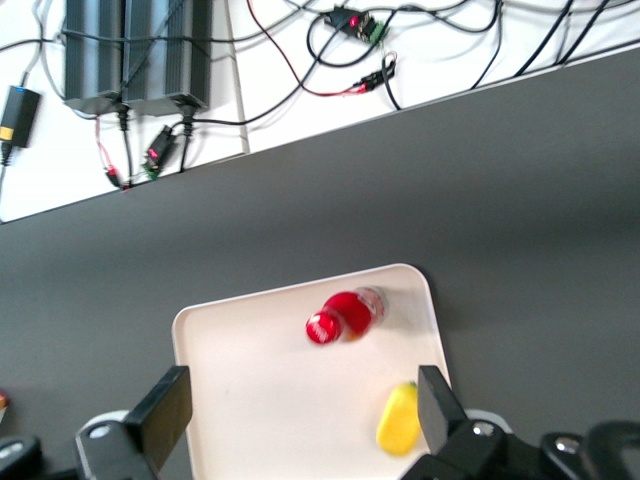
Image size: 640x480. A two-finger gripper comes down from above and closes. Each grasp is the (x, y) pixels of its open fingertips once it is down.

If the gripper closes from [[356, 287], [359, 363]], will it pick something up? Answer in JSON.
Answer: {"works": false, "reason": "slips"}

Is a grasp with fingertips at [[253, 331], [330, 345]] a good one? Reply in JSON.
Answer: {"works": false, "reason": "finger_hits_object"}

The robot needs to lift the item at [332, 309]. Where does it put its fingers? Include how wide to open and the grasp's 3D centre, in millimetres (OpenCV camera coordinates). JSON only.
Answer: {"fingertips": [[331, 292], [353, 344]], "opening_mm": 56, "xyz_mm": [18, 79, 390]}

